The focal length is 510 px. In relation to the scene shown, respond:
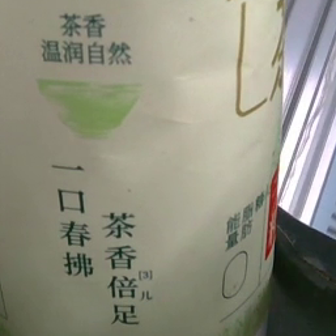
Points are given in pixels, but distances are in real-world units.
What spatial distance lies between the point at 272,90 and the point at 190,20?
0.021 meters

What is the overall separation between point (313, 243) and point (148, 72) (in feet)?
0.185

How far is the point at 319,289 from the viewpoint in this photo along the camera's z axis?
8.1cm

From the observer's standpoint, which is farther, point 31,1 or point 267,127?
point 267,127

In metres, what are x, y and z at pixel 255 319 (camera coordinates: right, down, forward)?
(0.016, 0.027, 0.097)

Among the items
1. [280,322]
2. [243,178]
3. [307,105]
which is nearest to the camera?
[243,178]

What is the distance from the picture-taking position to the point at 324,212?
40.0 cm

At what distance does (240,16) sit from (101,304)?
0.045 metres

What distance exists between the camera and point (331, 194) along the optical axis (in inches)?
15.89

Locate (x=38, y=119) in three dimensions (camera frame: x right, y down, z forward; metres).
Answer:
(-0.016, -0.006, 0.062)

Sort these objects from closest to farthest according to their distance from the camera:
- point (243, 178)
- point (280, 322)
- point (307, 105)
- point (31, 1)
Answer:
point (31, 1), point (243, 178), point (280, 322), point (307, 105)

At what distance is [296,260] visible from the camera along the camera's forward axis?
93mm

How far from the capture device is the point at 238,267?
84 millimetres

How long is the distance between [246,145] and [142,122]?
17 mm

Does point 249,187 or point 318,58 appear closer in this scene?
point 249,187

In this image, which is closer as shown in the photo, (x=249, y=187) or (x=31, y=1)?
(x=31, y=1)

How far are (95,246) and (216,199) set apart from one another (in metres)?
0.018

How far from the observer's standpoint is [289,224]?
0.365ft

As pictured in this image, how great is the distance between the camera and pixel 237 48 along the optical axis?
6.5cm

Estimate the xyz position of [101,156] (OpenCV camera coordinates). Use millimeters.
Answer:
(-8, -2, 65)

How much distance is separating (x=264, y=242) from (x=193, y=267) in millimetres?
17

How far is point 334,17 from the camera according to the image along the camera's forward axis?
1.404ft

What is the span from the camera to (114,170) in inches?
2.59
